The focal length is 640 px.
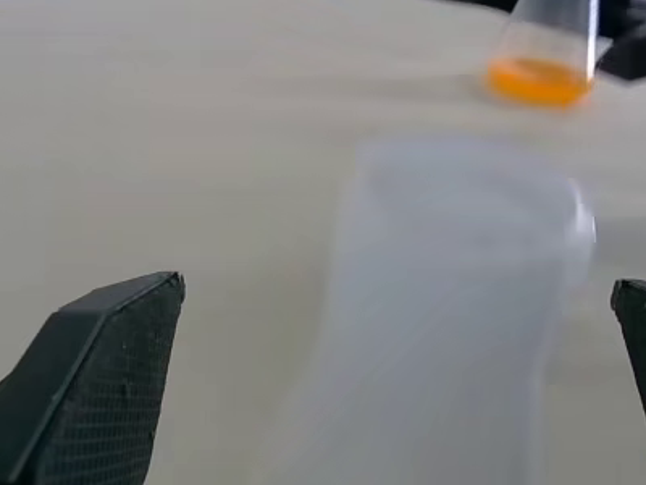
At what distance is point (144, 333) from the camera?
86 millimetres

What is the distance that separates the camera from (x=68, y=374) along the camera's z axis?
66 mm

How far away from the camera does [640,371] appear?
0.09 meters

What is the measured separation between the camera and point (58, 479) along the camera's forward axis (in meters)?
0.06

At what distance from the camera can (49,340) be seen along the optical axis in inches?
2.85

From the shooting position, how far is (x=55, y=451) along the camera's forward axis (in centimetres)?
6.1

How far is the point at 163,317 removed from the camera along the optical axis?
9.5 cm

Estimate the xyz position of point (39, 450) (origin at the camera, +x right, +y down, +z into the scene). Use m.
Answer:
(-0.026, 0.019, 0.059)

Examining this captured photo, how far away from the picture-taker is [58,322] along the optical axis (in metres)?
0.08

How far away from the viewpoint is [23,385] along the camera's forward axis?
0.07m
